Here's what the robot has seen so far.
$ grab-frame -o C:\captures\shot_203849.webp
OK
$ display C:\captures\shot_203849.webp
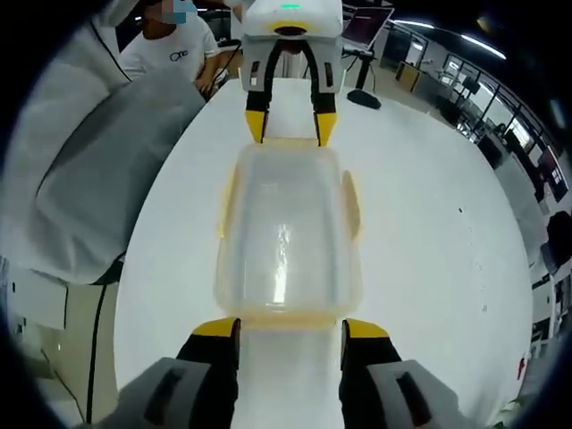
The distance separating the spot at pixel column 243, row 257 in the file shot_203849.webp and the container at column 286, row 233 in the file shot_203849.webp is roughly 56 millimeters.
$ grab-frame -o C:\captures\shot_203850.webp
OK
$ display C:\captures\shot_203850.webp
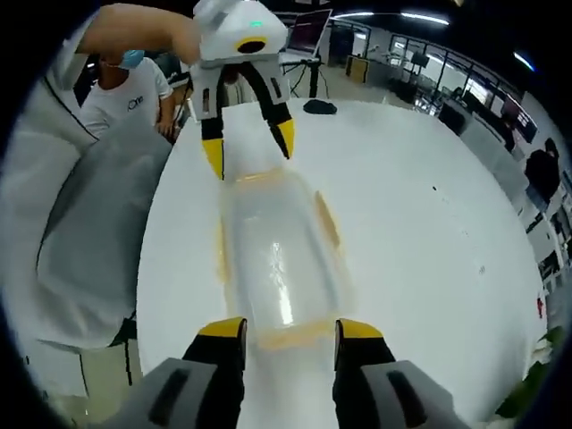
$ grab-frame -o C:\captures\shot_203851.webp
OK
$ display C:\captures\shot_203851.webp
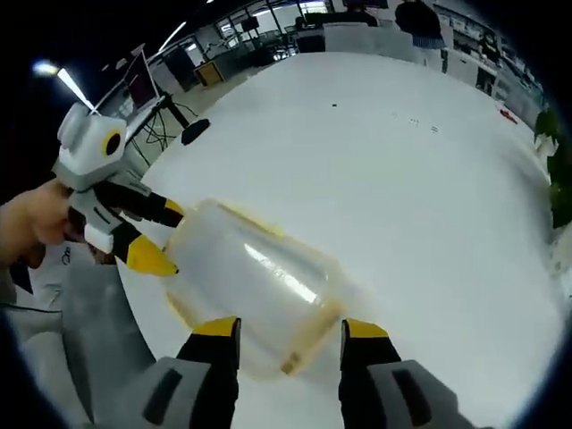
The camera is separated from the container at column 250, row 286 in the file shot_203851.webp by 214 millimeters.
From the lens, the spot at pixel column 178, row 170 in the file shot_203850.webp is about 348 millimeters away.
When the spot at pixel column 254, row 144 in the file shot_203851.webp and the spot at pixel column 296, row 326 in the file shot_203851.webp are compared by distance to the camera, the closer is the spot at pixel column 296, row 326 in the file shot_203851.webp.
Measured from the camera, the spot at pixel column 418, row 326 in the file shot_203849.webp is 175 millimeters away.
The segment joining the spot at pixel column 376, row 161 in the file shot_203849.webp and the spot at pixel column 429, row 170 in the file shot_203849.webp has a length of 153 millimeters.
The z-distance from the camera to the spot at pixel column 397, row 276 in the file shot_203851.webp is 170 millimeters.
